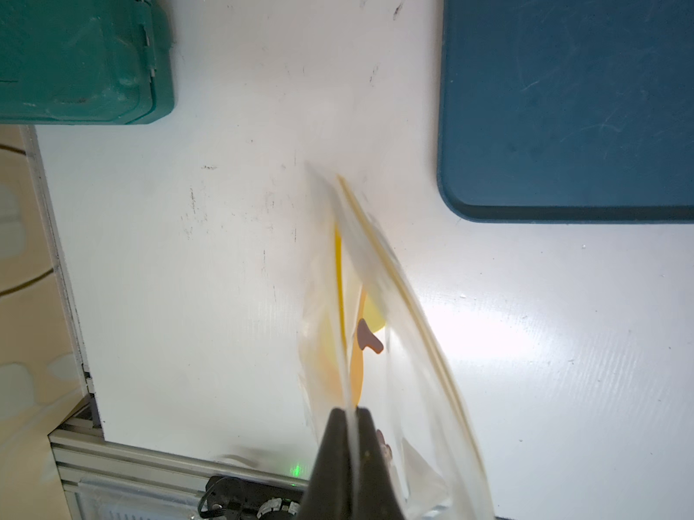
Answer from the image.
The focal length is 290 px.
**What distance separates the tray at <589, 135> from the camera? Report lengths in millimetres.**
198 millimetres

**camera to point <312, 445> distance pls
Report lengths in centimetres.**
32 centimetres

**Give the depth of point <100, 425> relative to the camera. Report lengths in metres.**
0.38 metres

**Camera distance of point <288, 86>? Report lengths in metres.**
0.22 metres

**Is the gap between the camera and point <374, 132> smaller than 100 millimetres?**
no

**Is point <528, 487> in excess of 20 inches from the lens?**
no

